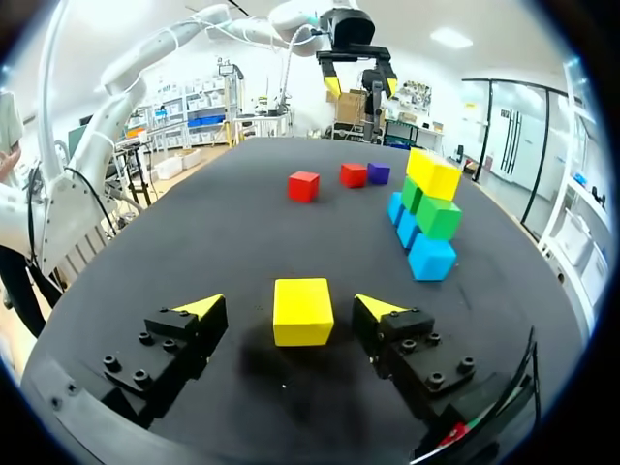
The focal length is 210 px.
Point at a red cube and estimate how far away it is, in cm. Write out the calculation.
Position in the image: (302, 183)
Opposite edges: (288, 185), (318, 188)
Size in pixels = √((318 - 288)² + (188 - 185)²) = 30 px
Actual size ≈ 3.8 cm
Distance from the camera = focal length × actual size / size in pixels = 210 × 3.8 / 30 = 26.6 cm
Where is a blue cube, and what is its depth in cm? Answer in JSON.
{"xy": [431, 257], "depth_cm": 13.4}
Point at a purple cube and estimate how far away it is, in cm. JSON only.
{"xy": [378, 170], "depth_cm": 31.0}
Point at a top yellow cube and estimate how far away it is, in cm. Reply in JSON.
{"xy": [436, 176], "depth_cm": 13.7}
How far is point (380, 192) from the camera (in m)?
0.293
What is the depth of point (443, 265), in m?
0.136
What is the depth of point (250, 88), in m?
3.496
